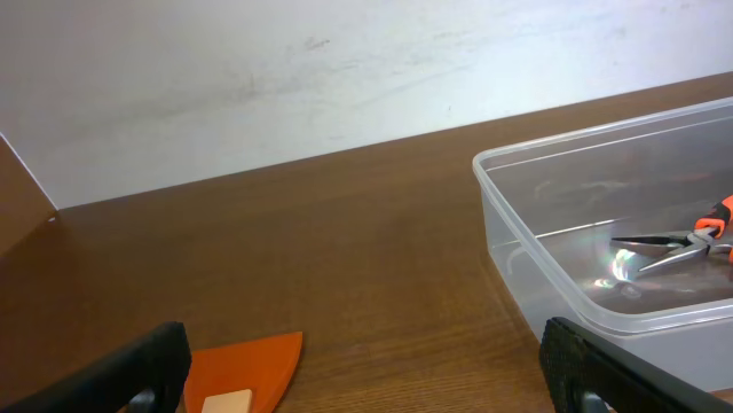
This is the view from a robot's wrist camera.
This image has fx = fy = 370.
> If the gripper closed right now aiming at the pliers located at (678, 246), on which side of the gripper, from the camera's view, would the pliers located at (678, 246) be left behind, left or right?
right
> Suppose the image is cut in two down the middle and only the left piece is saved. Is the orange scraper located at (253, 365) in the saved piece?
yes
> Which half of the photo should I crop off to keep the orange scraper located at (253, 365), left or right?
right
> Annotating this image, I draw a line starting at the gripper and ending at the pliers located at (678, 246). Does it head left or right?
right
